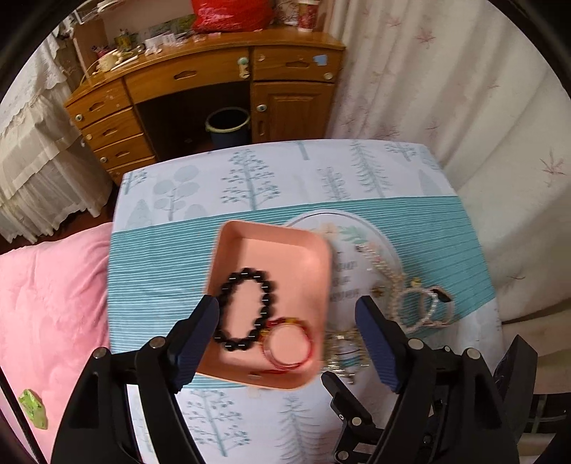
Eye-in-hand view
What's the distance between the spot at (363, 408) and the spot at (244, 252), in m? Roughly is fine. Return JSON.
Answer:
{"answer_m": 0.22}
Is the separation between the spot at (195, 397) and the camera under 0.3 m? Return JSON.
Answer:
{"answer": true}
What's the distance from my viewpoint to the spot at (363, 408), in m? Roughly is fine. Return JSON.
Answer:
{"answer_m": 0.11}
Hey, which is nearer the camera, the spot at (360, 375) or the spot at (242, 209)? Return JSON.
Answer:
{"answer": "spot at (360, 375)"}
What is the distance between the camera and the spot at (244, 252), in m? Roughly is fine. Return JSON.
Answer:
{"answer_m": 0.28}
